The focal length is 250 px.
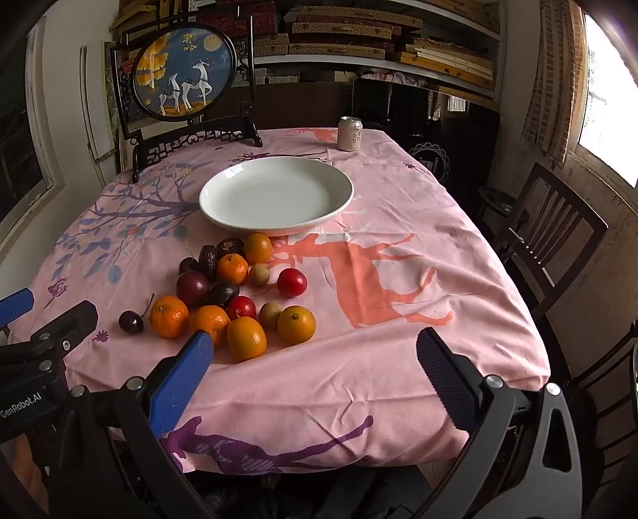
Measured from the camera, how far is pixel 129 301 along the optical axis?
0.813ft

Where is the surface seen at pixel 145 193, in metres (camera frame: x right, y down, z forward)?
(-0.400, -0.158, 0.458)

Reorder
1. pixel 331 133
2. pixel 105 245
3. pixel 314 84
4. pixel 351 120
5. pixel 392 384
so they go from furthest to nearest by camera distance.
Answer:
pixel 314 84 > pixel 331 133 > pixel 351 120 > pixel 105 245 > pixel 392 384

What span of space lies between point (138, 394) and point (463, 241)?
1.347ft

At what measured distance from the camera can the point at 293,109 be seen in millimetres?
1153

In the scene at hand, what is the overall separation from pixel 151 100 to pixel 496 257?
2.807 feet

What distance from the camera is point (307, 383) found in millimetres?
191

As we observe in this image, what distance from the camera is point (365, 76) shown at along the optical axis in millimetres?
1086

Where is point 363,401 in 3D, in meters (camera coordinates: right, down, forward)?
(0.040, 0.118, 0.179)

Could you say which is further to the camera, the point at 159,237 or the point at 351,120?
the point at 351,120

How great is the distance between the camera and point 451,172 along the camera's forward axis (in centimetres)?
130.4

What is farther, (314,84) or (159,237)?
(314,84)

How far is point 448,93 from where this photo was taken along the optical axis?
1.02m

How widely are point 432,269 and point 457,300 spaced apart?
0.180 feet

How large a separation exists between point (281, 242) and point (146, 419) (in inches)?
11.65

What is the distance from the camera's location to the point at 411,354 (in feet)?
0.70

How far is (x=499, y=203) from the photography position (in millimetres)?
1081

